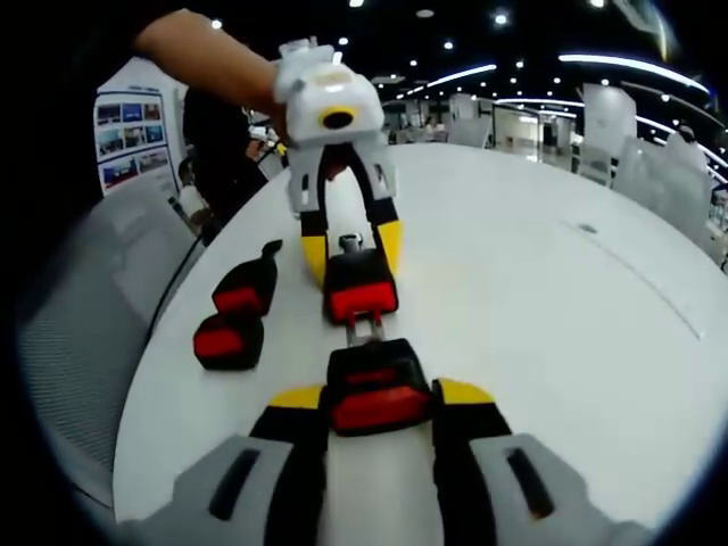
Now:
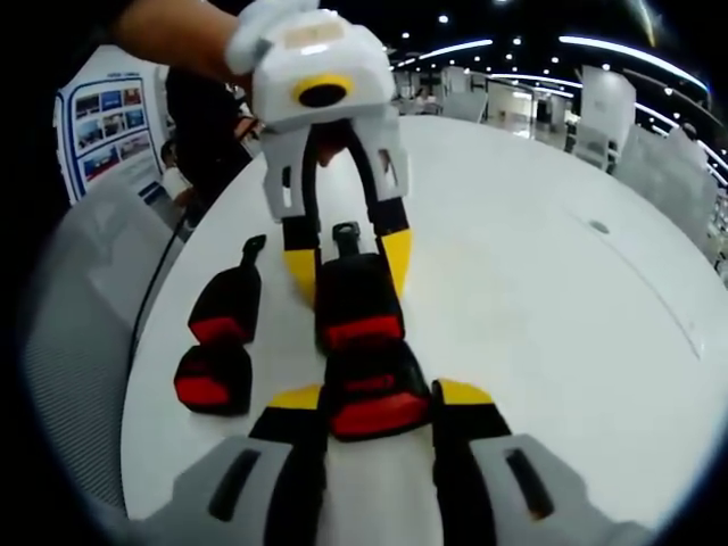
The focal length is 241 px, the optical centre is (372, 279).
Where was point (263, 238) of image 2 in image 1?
[280, 242]
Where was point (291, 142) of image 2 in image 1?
[310, 157]
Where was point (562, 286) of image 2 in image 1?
[546, 274]
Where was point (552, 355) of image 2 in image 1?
[534, 327]
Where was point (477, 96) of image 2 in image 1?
[482, 121]
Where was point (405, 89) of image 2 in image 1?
[415, 117]
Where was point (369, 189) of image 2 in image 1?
[367, 194]
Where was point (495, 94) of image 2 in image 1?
[501, 120]
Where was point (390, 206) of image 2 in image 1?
[383, 205]
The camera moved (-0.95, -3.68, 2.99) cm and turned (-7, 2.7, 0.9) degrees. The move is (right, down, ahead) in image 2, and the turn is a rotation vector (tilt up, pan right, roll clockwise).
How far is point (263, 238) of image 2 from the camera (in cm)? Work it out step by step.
Same point in image 1: (280, 242)
Lens distortion: too large to triangulate
Depth ≈ 25.8 cm
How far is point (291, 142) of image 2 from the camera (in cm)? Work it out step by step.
Same point in image 1: (310, 157)
Lens distortion: too large to triangulate
Depth ≈ 12.7 cm
